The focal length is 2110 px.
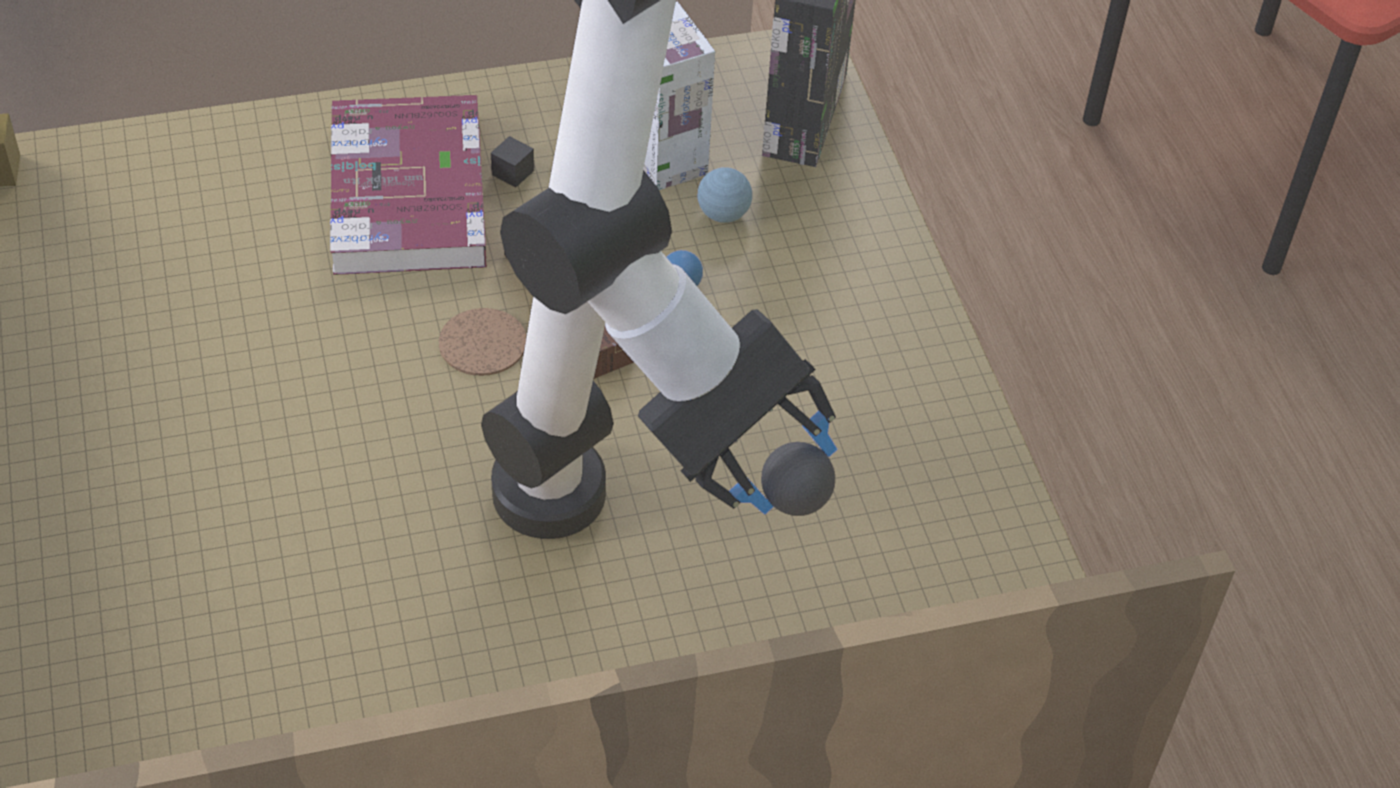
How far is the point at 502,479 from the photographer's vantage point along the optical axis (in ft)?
6.300

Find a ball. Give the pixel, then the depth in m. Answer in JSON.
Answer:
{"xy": [798, 478], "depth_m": 1.579}

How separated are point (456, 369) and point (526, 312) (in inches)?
3.96

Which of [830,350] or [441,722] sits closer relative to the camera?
[441,722]

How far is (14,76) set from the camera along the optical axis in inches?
102.20

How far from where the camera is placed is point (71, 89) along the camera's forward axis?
103.64 inches

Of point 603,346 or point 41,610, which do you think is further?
point 603,346

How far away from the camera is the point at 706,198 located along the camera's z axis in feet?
7.083

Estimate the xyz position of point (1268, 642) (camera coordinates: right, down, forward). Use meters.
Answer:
(0.710, 0.310, 2.637)

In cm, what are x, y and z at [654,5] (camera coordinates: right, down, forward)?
(-3.0, -25.2, 137.0)

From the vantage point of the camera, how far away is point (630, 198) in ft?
4.659

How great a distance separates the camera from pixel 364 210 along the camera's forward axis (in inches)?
84.20

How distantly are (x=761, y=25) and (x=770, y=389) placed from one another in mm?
1914

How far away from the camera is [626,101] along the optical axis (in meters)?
1.387

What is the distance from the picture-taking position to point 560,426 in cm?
182.3

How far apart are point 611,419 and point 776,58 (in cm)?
48.6

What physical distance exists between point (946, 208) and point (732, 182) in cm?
101.7

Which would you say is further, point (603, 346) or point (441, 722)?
point (603, 346)
